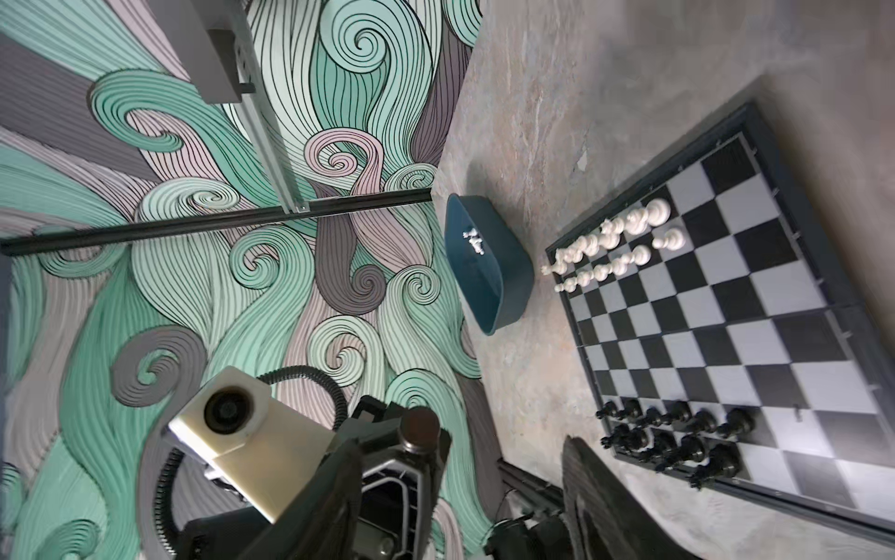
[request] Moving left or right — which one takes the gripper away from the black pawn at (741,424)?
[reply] Left
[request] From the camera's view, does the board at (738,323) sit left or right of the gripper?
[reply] Right
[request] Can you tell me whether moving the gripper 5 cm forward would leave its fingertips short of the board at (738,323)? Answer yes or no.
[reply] Yes
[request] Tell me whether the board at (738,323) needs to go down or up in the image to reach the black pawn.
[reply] Down
